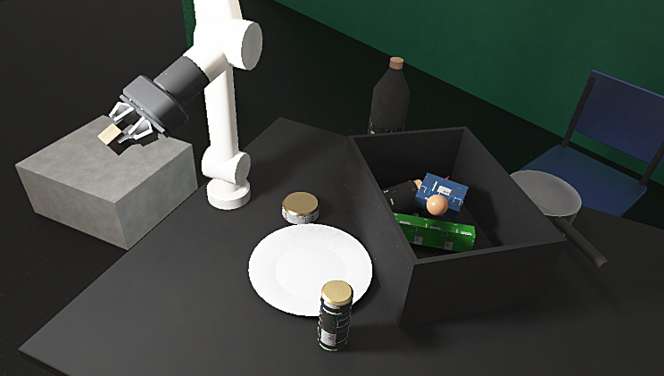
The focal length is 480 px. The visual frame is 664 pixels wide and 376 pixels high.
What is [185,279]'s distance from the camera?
945 mm

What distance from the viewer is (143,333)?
2.773 ft

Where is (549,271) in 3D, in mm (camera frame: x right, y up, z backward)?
(416, -160, -901)

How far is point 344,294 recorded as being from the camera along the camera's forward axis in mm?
770

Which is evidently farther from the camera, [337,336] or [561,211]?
[561,211]

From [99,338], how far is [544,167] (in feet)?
6.340

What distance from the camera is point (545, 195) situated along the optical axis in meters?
1.176

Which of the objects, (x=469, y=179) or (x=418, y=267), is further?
(x=469, y=179)

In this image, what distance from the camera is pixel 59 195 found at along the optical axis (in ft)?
7.183

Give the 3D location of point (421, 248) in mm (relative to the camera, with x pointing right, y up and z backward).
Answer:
(197, -133, -1044)

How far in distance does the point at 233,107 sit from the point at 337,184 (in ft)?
1.147

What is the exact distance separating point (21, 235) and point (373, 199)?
6.569 feet

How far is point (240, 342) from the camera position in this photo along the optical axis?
2.762 feet

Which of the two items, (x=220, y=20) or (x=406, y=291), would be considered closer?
(x=220, y=20)

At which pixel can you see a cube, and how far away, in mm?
(112, 138), 707 mm

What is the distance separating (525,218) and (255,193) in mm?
615

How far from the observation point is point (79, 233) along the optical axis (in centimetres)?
228.4

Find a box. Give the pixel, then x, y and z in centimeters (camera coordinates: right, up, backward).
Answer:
(443, 189), at (23.7, -0.4, -101.2)

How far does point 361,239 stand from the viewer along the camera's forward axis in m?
1.058

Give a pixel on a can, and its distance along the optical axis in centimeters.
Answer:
(335, 314), 77.1 centimeters
